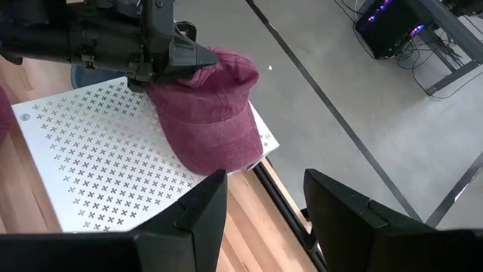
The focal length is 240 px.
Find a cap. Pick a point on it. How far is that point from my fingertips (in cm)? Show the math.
Where the fingertips would meet: pixel (269, 178), depth ≈ 10.9 cm
Cap: pixel (207, 113), depth ≈ 33.9 cm
Forward = object depth - fingertip depth = 33.9 - 10.9 = 23.0 cm
Right of the fingertips ≈ -6.4 cm
Down from the fingertips ≈ -5.0 cm
Straight-line distance = sqrt(forward^2 + right^2 + down^2) = sqrt(23.0^2 + (-6.4)^2 + (-5.0)^2) = 24.4 cm
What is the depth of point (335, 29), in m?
2.443
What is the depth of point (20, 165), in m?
0.406
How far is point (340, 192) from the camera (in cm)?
7.9
